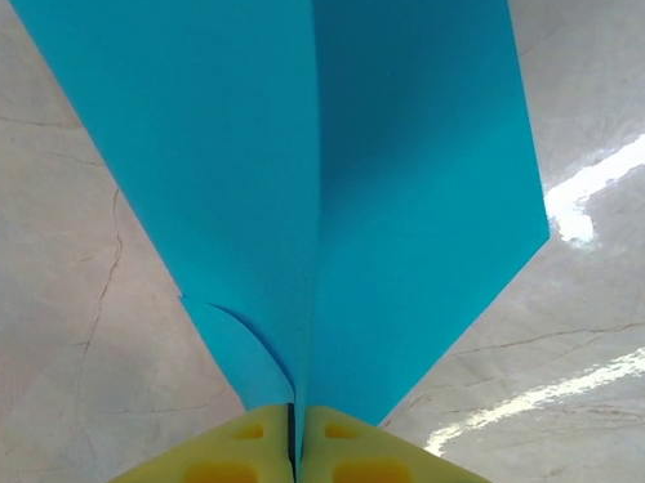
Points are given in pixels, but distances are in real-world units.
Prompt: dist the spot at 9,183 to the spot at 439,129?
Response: They're about 12.5 cm apart.

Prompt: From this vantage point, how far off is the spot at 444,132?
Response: Its depth is about 10.0 cm.

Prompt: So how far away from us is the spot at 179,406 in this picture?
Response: Estimated at 19.2 cm.

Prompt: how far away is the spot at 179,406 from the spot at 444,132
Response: Roughly 14.7 cm in a straight line.

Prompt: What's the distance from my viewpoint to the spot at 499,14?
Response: Around 8.8 cm.

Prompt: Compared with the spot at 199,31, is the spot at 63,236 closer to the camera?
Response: no

